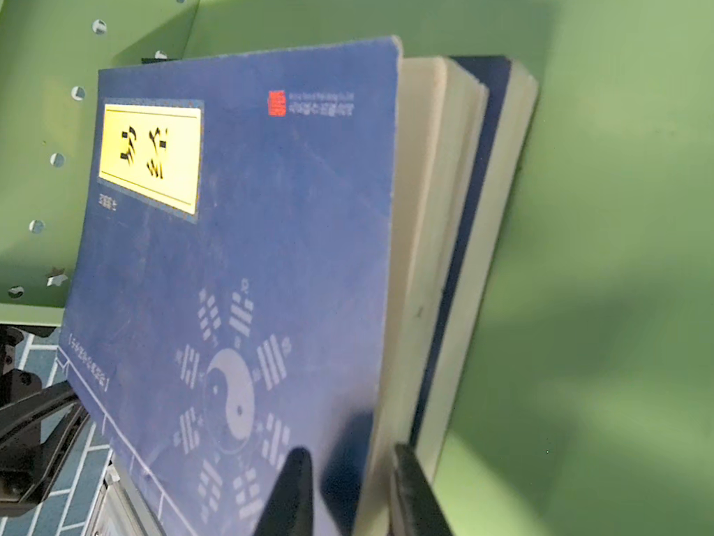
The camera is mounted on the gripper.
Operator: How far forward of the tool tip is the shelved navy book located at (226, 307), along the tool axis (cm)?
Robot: 4.2
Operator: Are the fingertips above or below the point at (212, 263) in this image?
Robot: below
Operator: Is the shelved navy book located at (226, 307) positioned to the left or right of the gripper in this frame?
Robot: left
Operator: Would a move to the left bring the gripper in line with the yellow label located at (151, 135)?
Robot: yes
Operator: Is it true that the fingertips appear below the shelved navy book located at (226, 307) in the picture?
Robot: yes
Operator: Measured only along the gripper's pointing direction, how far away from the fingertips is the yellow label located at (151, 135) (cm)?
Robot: 10.3
